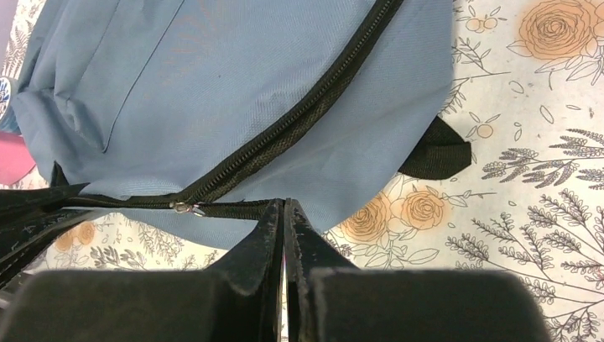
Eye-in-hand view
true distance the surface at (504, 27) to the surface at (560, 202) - 0.119 metres
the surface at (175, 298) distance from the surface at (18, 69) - 0.679 metres
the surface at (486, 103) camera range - 0.242 metres
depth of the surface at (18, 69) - 0.534 metres
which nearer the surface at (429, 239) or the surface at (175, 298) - the surface at (175, 298)
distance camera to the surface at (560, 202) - 0.216 metres
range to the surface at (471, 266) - 0.230 metres
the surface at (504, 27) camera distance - 0.245 metres
